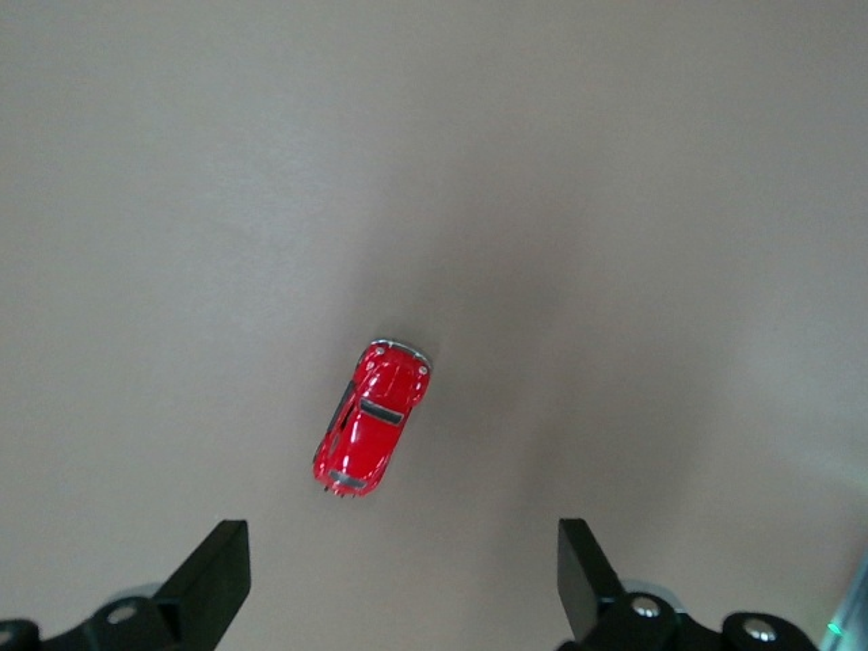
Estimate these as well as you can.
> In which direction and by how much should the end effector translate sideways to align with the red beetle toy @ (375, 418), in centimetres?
left: 3.1 centimetres
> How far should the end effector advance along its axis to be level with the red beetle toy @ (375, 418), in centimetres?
roughly 17.5 centimetres
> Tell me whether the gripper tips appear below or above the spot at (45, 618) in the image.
above
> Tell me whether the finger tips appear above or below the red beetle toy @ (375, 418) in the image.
below
